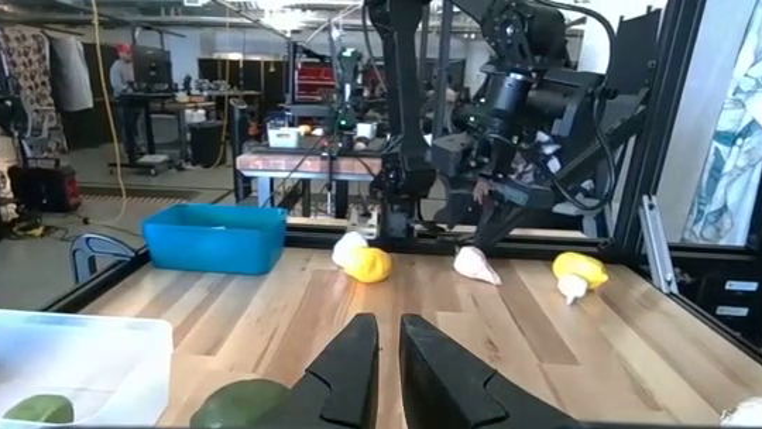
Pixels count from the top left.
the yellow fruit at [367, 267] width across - 56 mm
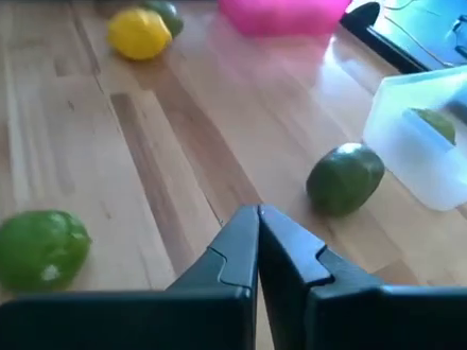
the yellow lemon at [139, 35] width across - 60 mm
